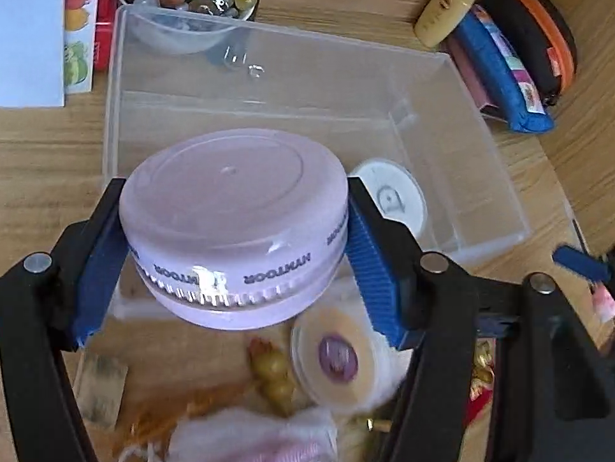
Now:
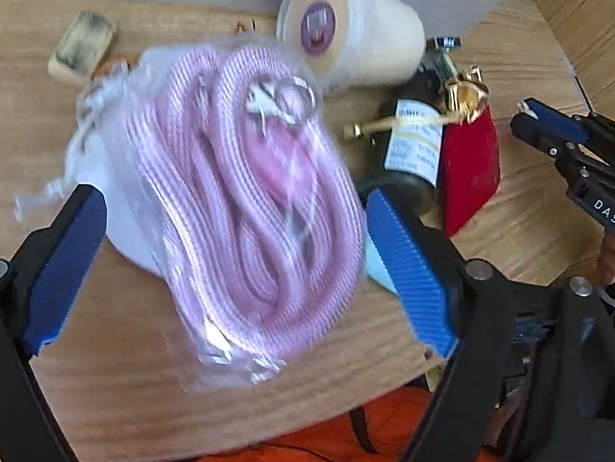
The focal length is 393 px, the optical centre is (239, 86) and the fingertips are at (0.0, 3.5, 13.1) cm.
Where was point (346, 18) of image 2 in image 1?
[370, 365]
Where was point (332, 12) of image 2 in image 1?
[353, 352]
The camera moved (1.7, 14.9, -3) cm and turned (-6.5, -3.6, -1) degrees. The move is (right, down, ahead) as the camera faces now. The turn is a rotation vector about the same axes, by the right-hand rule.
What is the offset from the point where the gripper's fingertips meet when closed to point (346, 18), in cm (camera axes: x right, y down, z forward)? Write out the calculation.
Match in image 1: (370, 365)
Lens distortion: too large to triangulate
Estimated depth ≈ 17.6 cm
Right of the camera ≈ 5.0 cm
Down from the camera ≈ -3.2 cm
From the fingertips = (right, down, depth) - fingertips = (5.0, -3.2, 17.6) - (0.0, 3.5, 13.1) = (5.0, -6.7, 4.5) cm
Would the fingertips close on that exact spot? no
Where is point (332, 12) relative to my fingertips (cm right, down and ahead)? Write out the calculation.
Match in image 1: (353, 352)
Lens distortion: too large to triangulate
Estimated depth ≈ 18.9 cm
Right of the camera ≈ 4.6 cm
Down from the camera ≈ -3.7 cm
From the fingertips = (right, down, depth) - fingertips = (4.6, -3.7, 18.9) - (0.0, 3.5, 13.1) = (4.6, -7.2, 5.8) cm
Would the fingertips close on that exact spot? no
